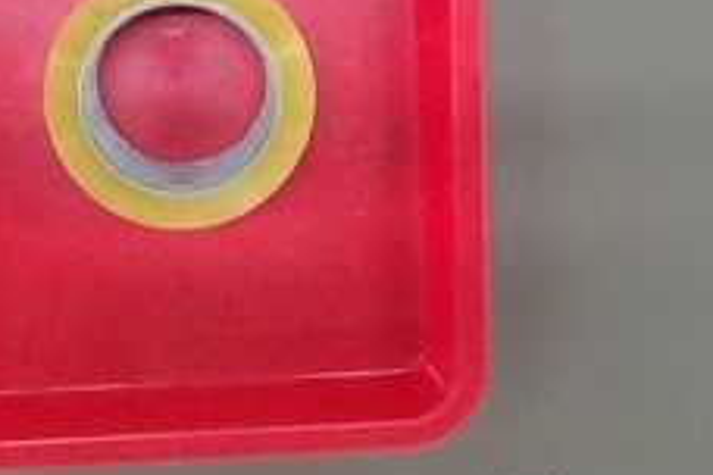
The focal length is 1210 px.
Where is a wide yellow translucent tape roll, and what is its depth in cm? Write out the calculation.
Pixel: (161, 192)
Edges: (45, 95), (314, 95)
Span in pixels = 314 - 45 = 269 px
Real span: about 11.1 cm
Distance from the camera = focal length * real span / span in pixels = 1210 * 11.1 / 269 = 49.9 cm
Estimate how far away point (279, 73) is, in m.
0.500
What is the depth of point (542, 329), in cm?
56.7
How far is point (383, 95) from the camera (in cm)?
55.1
